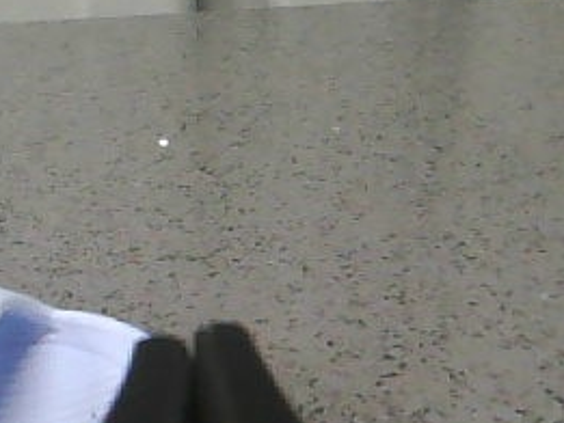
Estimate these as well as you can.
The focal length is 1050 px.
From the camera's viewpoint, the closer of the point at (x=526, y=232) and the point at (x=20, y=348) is the point at (x=20, y=348).
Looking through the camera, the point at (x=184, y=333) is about 31 centimeters away.
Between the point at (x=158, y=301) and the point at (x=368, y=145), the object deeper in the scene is the point at (x=368, y=145).
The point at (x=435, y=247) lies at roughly 35 centimeters from the camera.
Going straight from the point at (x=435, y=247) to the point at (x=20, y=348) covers 15 centimeters.
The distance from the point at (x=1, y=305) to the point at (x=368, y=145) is 21 centimeters.
